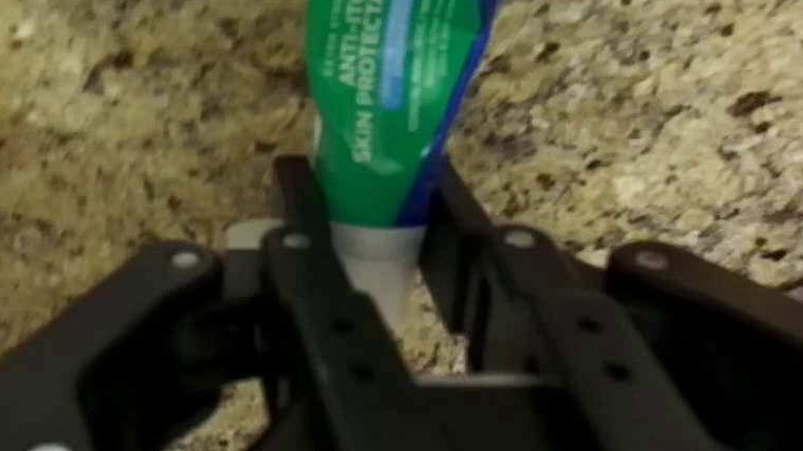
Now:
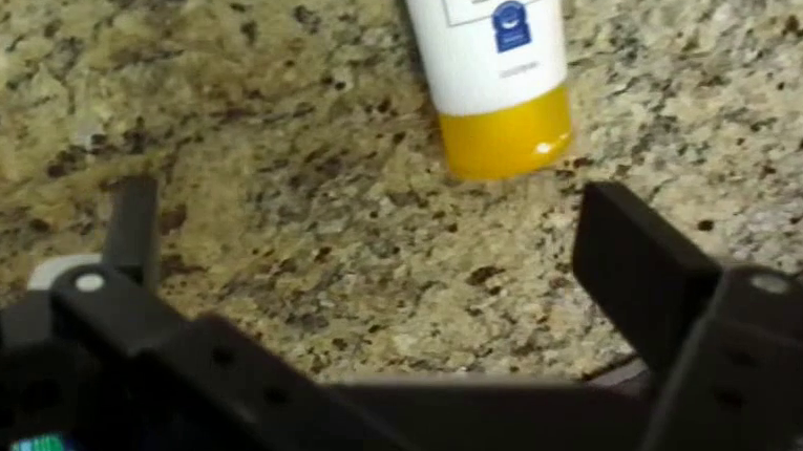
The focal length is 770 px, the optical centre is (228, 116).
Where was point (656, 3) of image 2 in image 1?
out of view
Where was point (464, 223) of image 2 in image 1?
[744, 25]
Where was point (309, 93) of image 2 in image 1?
out of view
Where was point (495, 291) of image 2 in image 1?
[763, 128]
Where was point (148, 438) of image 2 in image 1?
on the gripper
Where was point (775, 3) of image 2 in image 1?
out of view
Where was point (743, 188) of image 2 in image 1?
out of view
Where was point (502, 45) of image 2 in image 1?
out of view
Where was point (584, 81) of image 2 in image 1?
out of view
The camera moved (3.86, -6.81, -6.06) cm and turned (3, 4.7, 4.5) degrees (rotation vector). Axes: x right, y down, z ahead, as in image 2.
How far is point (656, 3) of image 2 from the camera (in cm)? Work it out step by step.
Match in image 1: out of view, so can't triangulate
Depth by eye ≈ 26.4 cm
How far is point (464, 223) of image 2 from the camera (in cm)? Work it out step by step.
Match in image 1: (744, 25)
Lens distortion: small
Without the rotation = (744, 25) rotated by (-3, -4.7, -4.5) degrees = (648, 34)
Parallax in y = 34 - 223 = -189 px
Pixels from centre = 34 - 116 = -82 px
Depth = (focal length × move down - pixels from centre × move ahead) / parallax = (770 × (-6.81) - (-82) × (-6.06)) / (-189) = (-5243.7 - 496.92) / (-189) = -5740.62 / (-189) = 30.4 cm
